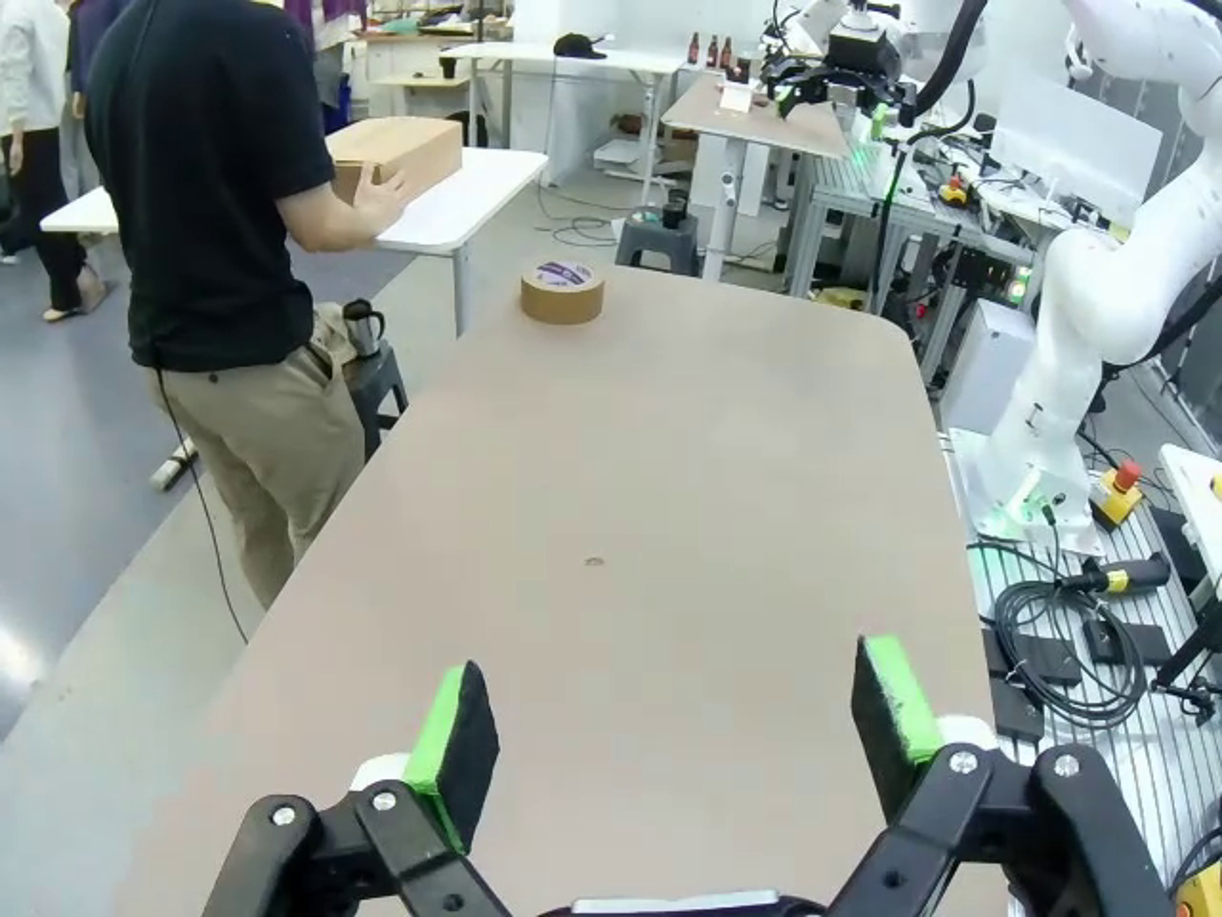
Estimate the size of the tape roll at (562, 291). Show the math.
Actual size ≈ 10.4 cm
Opposite edges: (522, 293), (602, 293)
Apparent size = 602 - 522 = 80 px
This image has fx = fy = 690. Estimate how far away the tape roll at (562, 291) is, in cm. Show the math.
Depth = focal length × actual size / apparent size = 690 × 10.4 / 80 = 89.7 cm
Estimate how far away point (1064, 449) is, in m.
0.825
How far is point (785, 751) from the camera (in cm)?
46.1
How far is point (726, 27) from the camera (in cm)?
347.6
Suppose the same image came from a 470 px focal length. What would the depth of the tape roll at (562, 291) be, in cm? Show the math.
Depth = focal length × actual size / apparent size = 470 × 10.4 / 80 = 61.1 cm
